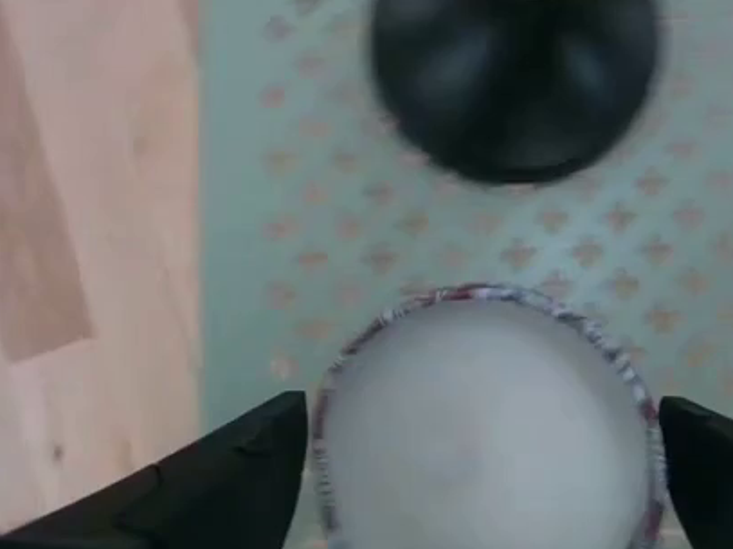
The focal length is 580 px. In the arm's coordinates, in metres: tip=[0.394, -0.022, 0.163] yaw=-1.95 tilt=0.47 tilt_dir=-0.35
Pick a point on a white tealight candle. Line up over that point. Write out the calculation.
White tealight candle: at (481, 465)
Spot straight below the gripper: (486, 418)
Offset right in the image ~ -0.002 m
Offset up in the image ~ -0.006 m
Image right, in the arm's axes = (cos(yaw), sin(yaw)) = (cos(-1.95), sin(-1.95)) = (-0.370, -0.929)
Image up, in the arm's axes = (-sin(yaw), cos(yaw)) = (0.929, -0.370)
Move = offset right * image right + offset up * image up = -0.002 * (-0.370, -0.929) + (-0.006) * (0.929, -0.370) = (-0.005, 0.004) m
New position = tip + move = (0.394, -0.022) + (-0.005, 0.004) = (0.389, -0.018) m
Length of the move = sqrt((-0.005)**2 + 0.004**2) = 0.006 m
Lined up already (within 0.02 m)? 0.006 < 0.02, so yes
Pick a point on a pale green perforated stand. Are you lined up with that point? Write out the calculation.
Pale green perforated stand: at (717, 247)
Spot straight below the gripper: (486, 418)
Offset right in the image ~ 0.056 m
Offset up in the image ~ 0.037 m
Image right, in the arm's axes = (cos(yaw), sin(yaw)) = (cos(-1.95), sin(-1.95)) = (-0.370, -0.929)
Image up, in the arm's axes = (-sin(yaw), cos(yaw)) = (0.929, -0.370)
Move = offset right * image right + offset up * image up = 0.056 * (-0.370, -0.929) + 0.037 * (0.929, -0.370) = (0.014, -0.066) m
New position = tip + move = (0.394, -0.022) + (0.014, -0.066) = (0.408, -0.088) m
Length of the move = sqrt(0.014**2 + (-0.066)**2) = 0.067 m
Lined up (within 0.02 m)? 0.067 >= 0.02, so no
